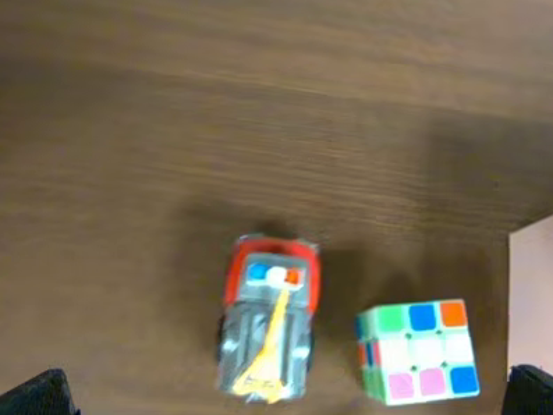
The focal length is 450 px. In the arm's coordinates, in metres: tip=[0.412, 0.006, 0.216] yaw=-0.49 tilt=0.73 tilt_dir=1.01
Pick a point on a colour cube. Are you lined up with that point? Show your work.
Colour cube: pixel (417, 350)
Spot straight below the gripper: (274, 373)
Gap right in the picture ≈ 0.084 m
Gap up in the picture ≈ 0.013 m
Picture right, in the arm's axes = (cos(yaw), sin(yaw)) = (cos(-0.49), sin(-0.49)) = (0.882, -0.471)
Picture up, in the arm's axes = (-sin(yaw), cos(yaw)) = (0.471, 0.882)
Move = gap right × picture right + gap up × picture up = 0.084 × (0.882, -0.471) + 0.013 × (0.471, 0.882) = (0.080, -0.028) m
Target = tip + move = (0.412, 0.006) + (0.080, -0.028) = (0.492, -0.022) m
Distance to move = √(0.080² + (-0.028)²) = 0.085 m
Lined up (within 0.02 m)? 0.085 ≥ 0.02, so no
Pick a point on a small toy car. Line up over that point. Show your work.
Small toy car: pixel (269, 319)
Spot straight below the gripper: (274, 373)
Gap right in the picture ≈ -0.003 m
Gap up in the picture ≈ 0.029 m
Picture right, in the arm's axes = (cos(yaw), sin(yaw)) = (cos(-0.49), sin(-0.49)) = (0.882, -0.471)
Picture up, in the arm's axes = (-sin(yaw), cos(yaw)) = (0.471, 0.882)
Move = gap right × picture right + gap up × picture up = -0.003 × (0.882, -0.471) + 0.029 × (0.471, 0.882) = (0.011, 0.027) m
Target = tip + move = (0.412, 0.006) + (0.011, 0.027) = (0.423, 0.033) m
Distance to move = √(0.011² + 0.027²) = 0.029 m
Lined up to begin with (within 0.02 m)? 0.029 ≥ 0.02, so no
